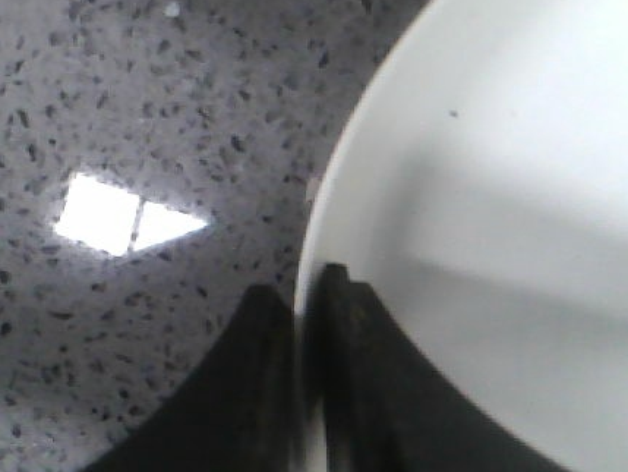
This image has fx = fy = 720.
the spot at pixel 514,365 vs the spot at pixel 183,436, which is further away
Answer: the spot at pixel 514,365
Estimate depth: the spot at pixel 450,271.
Answer: about 135 millimeters
The spot at pixel 346,116 is how far from the camera?
Answer: about 127 millimeters
Depth to the spot at pixel 252,318, please.
Answer: about 108 millimeters
